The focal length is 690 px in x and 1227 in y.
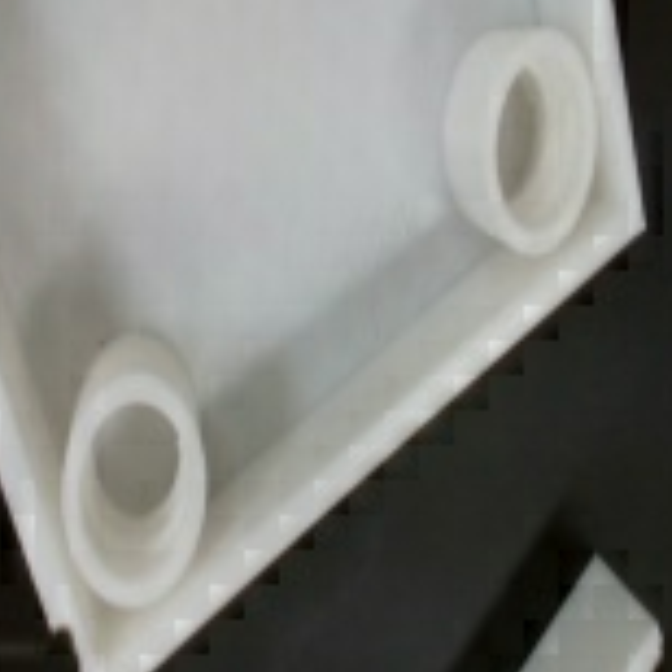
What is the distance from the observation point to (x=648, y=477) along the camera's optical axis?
241mm

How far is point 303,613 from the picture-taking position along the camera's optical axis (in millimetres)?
209

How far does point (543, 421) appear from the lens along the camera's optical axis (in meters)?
0.225

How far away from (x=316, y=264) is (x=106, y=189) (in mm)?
58

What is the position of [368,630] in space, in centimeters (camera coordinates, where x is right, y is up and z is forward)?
(1.0, -5.2, 21.6)

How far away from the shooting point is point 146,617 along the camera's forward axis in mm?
168

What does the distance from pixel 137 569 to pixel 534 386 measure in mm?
127

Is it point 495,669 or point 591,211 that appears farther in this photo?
point 495,669

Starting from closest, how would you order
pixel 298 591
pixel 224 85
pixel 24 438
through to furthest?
1. pixel 24 438
2. pixel 224 85
3. pixel 298 591

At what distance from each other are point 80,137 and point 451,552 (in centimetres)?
13.1

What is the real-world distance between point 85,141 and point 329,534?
0.094 metres

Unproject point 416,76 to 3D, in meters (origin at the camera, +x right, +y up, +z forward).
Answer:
(0.023, 0.042, 0.197)

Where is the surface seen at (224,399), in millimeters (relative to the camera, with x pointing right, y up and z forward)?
(-31, -10, 193)

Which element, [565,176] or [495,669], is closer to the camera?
[565,176]

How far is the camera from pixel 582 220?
0.617ft

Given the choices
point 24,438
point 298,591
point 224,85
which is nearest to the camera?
point 24,438

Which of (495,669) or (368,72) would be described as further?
(495,669)

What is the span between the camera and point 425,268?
205 millimetres

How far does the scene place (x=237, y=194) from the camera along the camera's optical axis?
187mm

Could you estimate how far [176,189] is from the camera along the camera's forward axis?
0.596ft

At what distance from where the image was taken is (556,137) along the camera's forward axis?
19.0cm

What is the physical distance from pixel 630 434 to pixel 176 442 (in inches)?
5.95

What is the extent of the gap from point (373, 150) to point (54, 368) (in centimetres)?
9.2
